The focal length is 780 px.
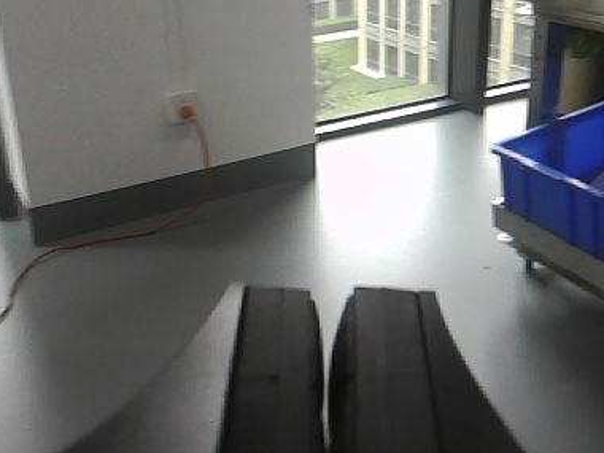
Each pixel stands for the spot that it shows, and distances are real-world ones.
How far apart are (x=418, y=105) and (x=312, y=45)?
2.293ft

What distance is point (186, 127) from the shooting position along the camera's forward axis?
2.383m

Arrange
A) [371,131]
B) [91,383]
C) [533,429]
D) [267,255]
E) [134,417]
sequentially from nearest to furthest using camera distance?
[134,417] → [533,429] → [91,383] → [267,255] → [371,131]

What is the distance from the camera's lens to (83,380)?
5.534 ft

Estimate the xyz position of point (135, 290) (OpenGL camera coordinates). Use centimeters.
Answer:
(-41.7, -15.9, -200.6)

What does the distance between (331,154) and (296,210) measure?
454 mm

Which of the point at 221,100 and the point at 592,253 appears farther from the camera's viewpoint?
the point at 221,100

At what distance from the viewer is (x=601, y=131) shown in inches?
82.20

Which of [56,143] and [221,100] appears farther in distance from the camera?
[221,100]

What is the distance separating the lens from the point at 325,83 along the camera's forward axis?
295.6cm

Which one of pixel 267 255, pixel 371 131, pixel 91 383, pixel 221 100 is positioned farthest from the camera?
pixel 371 131

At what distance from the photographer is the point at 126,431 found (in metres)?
0.082

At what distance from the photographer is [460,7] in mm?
2880

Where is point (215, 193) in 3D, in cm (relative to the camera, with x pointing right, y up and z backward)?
(-27.6, 10.7, -251.6)

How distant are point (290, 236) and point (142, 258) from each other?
1.348 feet

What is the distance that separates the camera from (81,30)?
2149mm

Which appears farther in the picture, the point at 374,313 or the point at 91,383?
the point at 91,383

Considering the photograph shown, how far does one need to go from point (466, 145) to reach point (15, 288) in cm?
157.1

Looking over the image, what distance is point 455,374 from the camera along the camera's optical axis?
96 mm

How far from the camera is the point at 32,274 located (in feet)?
6.956

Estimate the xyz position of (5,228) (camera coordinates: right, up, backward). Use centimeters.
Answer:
(-88.7, -0.3, -238.5)

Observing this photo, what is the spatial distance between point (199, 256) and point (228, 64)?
2.112 feet

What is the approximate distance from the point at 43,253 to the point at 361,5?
4.784ft
